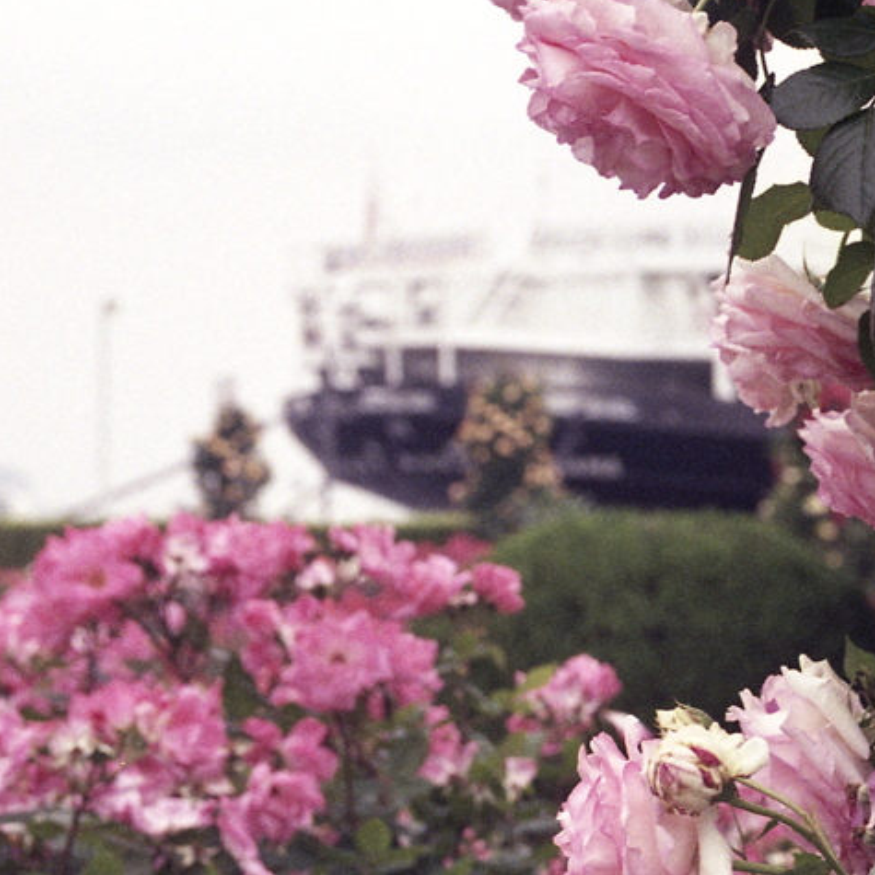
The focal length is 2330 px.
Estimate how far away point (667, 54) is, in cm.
79.1
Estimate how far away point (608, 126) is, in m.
0.80
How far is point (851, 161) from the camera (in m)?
0.82
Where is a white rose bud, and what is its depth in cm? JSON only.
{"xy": [699, 763], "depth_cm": 78.0}
